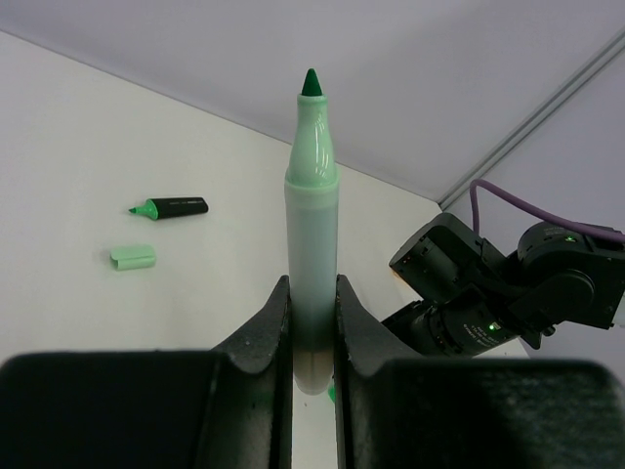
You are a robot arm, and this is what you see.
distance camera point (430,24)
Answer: 66.7 cm
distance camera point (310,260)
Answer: 10.7 cm
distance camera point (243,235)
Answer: 50.8 cm
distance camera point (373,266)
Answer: 63.9 cm
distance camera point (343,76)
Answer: 70.4 cm
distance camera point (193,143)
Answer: 57.9 cm
